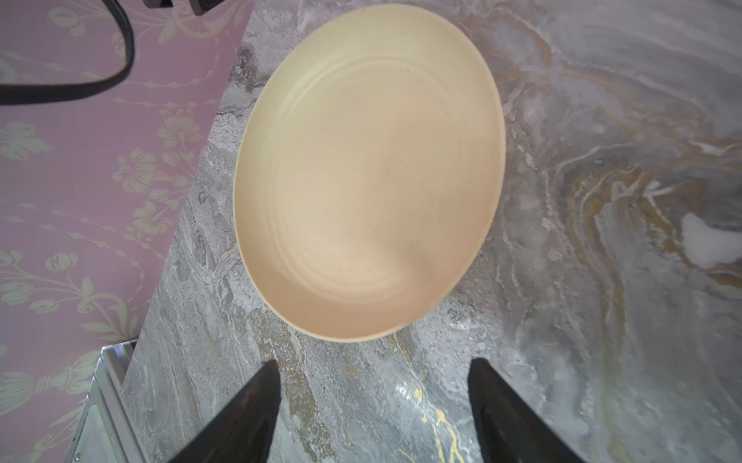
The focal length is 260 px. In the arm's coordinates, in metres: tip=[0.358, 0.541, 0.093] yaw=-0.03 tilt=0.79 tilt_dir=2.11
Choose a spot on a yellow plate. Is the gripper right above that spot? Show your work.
Yellow plate: at (372, 158)
Spot straight below the gripper: (428, 334)
Gap right in the image ≈ -0.034 m
Gap up in the image ≈ 0.110 m
Image right, in the arm's axes = (cos(yaw), sin(yaw)) = (cos(-0.03), sin(-0.03)) = (1.000, -0.030)
Image up, in the arm's axes = (-sin(yaw), cos(yaw)) = (0.030, 1.000)
Move = gap right * image right + gap up * image up = -0.034 * (1.000, -0.030) + 0.110 * (0.030, 1.000) = (-0.031, 0.111) m
Goal = tip + move = (0.358, 0.541) + (-0.031, 0.111) = (0.327, 0.652) m
Length of the move = sqrt((-0.031)^2 + 0.111^2) = 0.115 m
Lined up (within 0.02 m)? 0.115 >= 0.02, so no
